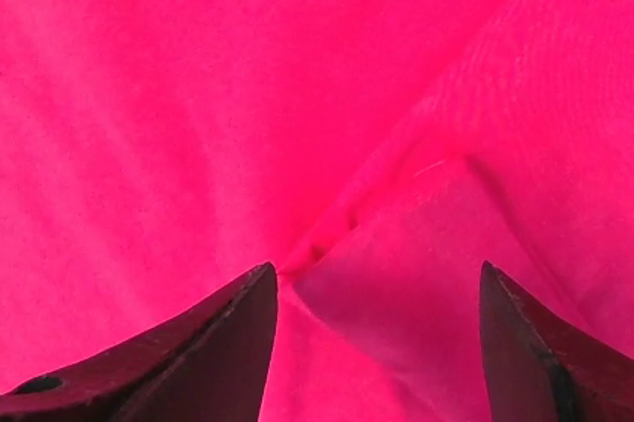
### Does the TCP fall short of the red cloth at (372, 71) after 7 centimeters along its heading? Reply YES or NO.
NO

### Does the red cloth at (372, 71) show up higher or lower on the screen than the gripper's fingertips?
higher

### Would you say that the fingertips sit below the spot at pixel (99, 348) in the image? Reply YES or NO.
NO

